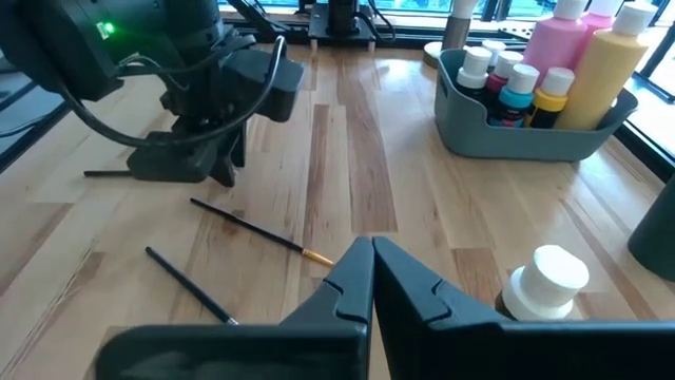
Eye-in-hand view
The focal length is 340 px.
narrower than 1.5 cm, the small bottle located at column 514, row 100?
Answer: no
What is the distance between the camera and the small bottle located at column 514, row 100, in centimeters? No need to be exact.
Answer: It's roughly 37 cm from the lens.
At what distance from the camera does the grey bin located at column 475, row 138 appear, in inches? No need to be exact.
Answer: Its depth is about 15 in.
